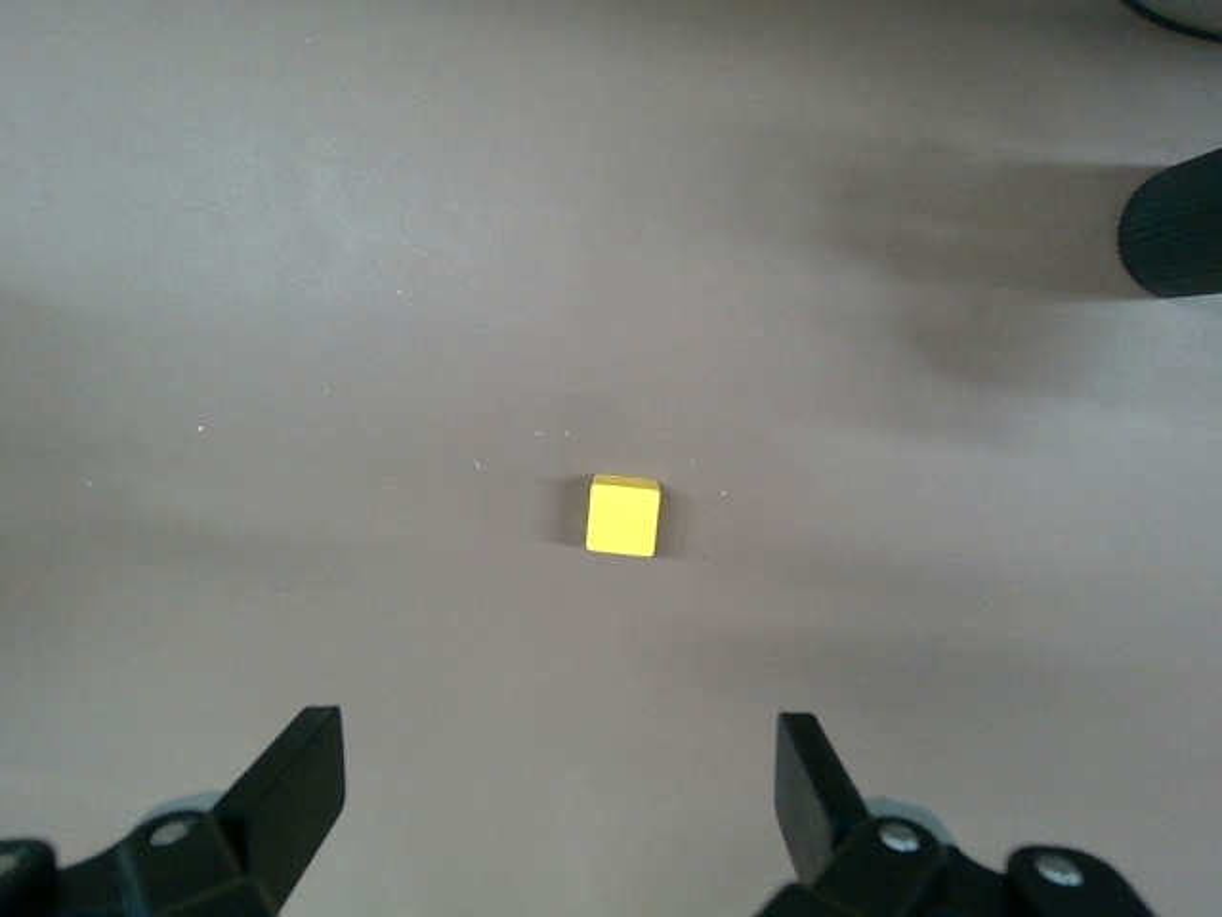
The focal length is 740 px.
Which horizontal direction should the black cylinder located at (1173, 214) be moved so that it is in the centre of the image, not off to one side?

left

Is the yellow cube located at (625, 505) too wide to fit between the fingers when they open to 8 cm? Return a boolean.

false

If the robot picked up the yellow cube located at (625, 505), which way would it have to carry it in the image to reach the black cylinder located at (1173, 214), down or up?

up

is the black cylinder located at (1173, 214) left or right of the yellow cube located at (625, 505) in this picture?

right

